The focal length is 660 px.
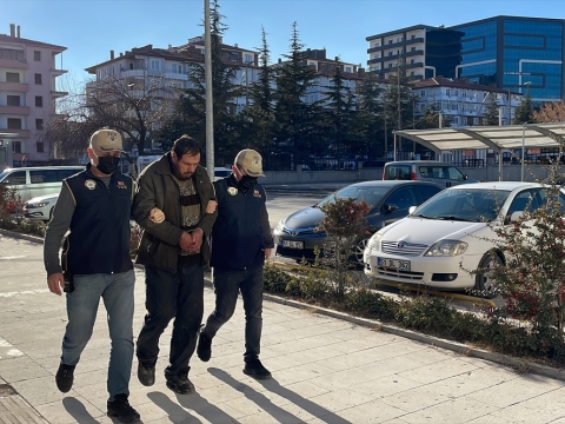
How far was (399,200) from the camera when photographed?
11833 millimetres

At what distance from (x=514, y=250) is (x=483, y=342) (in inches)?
36.6

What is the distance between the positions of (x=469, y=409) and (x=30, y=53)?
7589cm

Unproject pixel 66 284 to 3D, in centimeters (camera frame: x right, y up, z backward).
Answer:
(-145, -49, -446)

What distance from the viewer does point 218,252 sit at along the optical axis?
17.3ft

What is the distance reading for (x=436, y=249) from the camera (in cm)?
833

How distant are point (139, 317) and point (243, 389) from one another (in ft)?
9.42

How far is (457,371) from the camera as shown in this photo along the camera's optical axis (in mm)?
5582

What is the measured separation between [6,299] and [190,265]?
496 centimetres

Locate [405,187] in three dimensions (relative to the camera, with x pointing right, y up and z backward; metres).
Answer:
(2.26, 0.44, -12.04)

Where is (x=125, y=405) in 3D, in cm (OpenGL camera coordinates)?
(-106, -131, -449)

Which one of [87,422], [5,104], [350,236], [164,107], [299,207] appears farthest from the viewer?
[5,104]

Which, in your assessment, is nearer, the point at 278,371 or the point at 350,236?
the point at 278,371

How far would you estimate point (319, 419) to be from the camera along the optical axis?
4546mm

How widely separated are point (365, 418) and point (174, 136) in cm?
4417

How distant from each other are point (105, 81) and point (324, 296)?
138 ft

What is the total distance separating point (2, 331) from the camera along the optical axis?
7.07m

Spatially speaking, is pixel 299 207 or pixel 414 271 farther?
pixel 299 207

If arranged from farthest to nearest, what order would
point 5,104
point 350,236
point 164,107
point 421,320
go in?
point 5,104, point 164,107, point 350,236, point 421,320

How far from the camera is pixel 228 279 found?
5.22 meters

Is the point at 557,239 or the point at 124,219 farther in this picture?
the point at 557,239

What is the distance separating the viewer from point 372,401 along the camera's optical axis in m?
4.90

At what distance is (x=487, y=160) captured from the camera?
169ft
